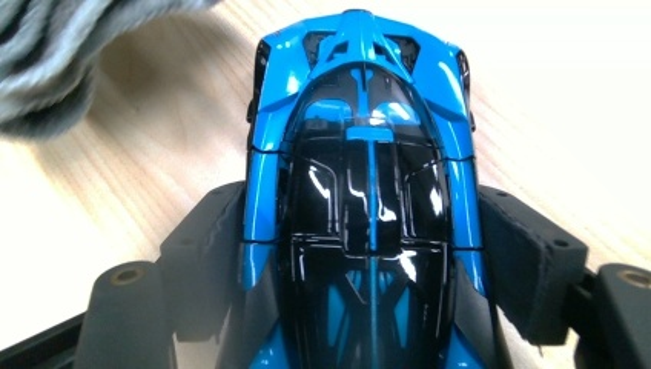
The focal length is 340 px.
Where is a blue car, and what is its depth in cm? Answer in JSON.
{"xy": [364, 283], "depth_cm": 6.0}
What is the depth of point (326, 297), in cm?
6.2
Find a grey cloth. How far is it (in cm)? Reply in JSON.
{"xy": [56, 31], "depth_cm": 8.6}
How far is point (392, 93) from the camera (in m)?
0.085
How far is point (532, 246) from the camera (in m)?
0.064
